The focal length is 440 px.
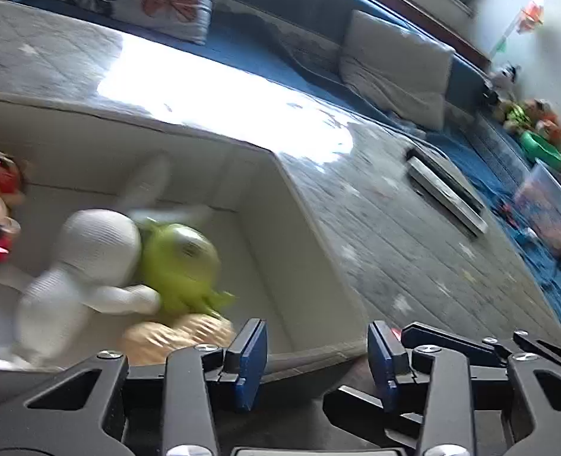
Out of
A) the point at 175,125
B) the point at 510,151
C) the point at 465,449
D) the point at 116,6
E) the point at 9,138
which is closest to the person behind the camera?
the point at 465,449

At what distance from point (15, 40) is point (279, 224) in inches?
14.28

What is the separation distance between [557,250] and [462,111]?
0.965m

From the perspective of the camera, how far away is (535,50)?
7.050 ft

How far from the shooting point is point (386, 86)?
1.901 m

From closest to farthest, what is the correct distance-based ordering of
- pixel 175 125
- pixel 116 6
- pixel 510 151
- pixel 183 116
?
pixel 175 125
pixel 183 116
pixel 116 6
pixel 510 151

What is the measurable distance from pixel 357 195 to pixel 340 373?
0.300m

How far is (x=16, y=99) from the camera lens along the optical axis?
0.239 metres

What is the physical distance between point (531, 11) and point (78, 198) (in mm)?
2680

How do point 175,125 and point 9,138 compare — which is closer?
point 9,138

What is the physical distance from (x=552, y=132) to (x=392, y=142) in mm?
1797

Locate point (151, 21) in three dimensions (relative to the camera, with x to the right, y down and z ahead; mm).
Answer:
(-444, -685, 1321)

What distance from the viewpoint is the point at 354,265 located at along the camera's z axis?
41.5cm

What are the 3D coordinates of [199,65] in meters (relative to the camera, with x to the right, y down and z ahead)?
(-0.111, -0.214, 0.554)

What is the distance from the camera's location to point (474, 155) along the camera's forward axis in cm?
211.0

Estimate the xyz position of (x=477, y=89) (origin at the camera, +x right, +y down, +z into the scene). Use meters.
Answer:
(1.094, -0.779, 2.220)

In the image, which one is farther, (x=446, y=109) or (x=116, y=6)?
(x=446, y=109)

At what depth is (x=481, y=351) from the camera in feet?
0.672

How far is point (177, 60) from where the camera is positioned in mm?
536

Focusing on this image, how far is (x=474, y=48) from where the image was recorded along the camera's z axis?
2.467 meters

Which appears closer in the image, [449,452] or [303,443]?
[449,452]

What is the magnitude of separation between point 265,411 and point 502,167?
2.125m

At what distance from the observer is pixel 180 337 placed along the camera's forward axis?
0.218 metres
